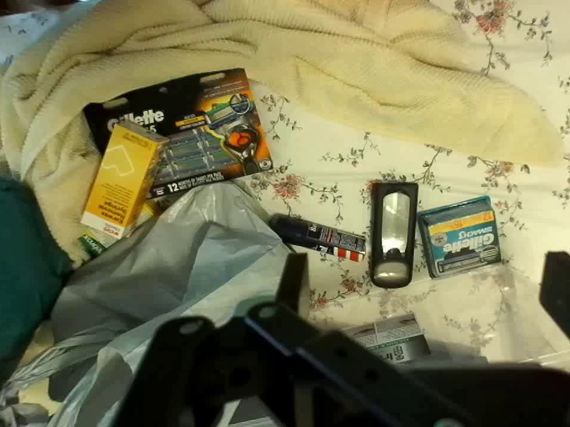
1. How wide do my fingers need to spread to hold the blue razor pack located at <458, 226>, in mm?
Around 99 mm, I'd say.
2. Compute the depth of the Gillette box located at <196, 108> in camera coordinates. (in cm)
It's about 53.1 cm away.
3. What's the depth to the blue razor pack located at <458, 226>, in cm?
Roughly 57.0 cm.
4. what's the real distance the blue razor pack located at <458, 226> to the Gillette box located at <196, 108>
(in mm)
I'd say 361 mm.
